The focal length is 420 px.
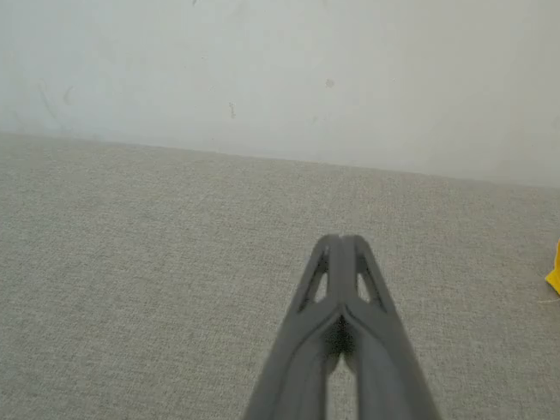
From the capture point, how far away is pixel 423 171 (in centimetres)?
52.5

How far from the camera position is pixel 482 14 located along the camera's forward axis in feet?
1.317

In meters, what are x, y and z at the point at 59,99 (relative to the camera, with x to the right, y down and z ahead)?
(-0.292, -0.150, 0.603)

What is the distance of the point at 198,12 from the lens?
480 mm

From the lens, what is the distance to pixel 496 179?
1.655ft

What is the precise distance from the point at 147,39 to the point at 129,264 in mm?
336

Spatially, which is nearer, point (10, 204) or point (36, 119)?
point (10, 204)

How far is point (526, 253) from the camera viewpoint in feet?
0.943

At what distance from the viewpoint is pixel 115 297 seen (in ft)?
0.857

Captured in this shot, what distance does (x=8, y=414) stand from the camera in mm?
207

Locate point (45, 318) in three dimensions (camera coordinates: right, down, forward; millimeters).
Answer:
(-126, 59, 251)

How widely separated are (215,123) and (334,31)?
19.7cm

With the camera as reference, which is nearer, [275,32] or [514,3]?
[514,3]

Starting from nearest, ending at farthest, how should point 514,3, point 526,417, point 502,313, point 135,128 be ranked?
1. point 526,417
2. point 502,313
3. point 514,3
4. point 135,128

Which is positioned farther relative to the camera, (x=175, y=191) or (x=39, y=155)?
(x=39, y=155)

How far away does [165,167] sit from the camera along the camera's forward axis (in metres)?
0.409

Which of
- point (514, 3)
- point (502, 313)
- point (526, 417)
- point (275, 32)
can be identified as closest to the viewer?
point (526, 417)

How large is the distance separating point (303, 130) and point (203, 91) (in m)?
0.132

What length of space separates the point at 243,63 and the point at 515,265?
14.64 inches

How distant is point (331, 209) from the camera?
337 millimetres

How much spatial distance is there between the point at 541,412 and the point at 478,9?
1.238 ft

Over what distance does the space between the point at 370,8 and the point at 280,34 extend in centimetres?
10.3

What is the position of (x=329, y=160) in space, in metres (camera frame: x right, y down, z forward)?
(0.065, -0.065, 0.551)
